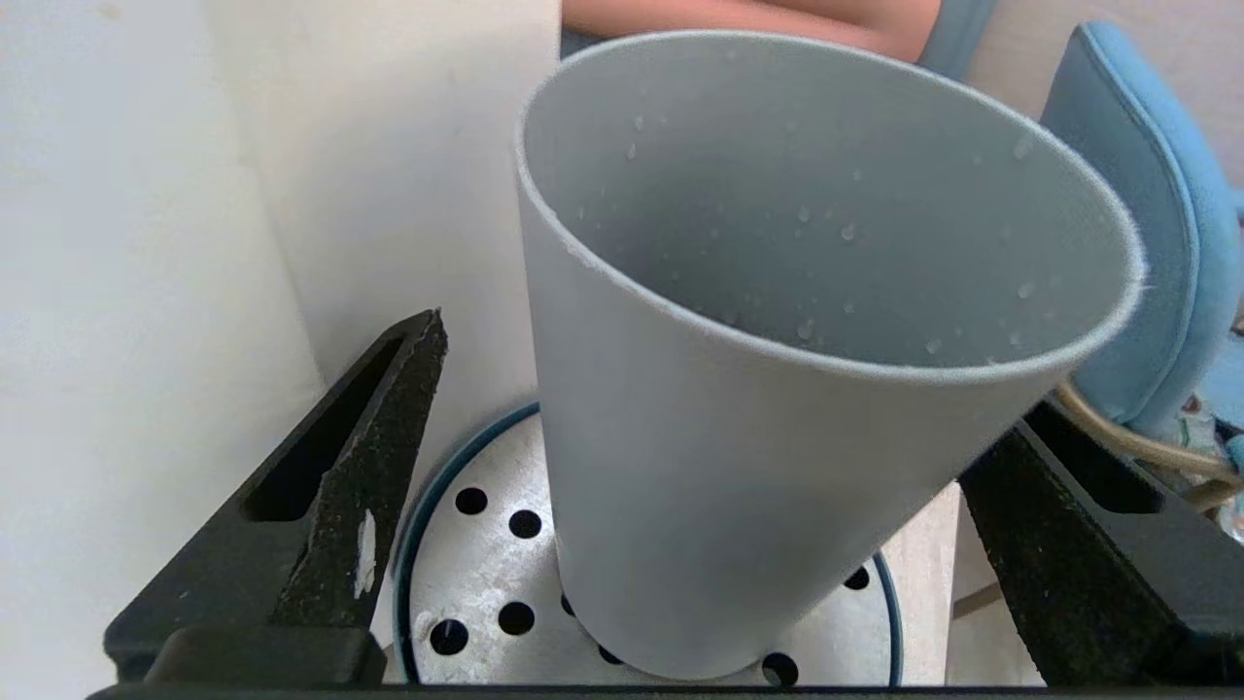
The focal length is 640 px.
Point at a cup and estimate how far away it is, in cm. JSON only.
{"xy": [836, 259], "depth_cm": 11.6}
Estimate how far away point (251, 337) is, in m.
0.087
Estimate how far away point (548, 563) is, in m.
0.154
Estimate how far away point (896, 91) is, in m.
0.097
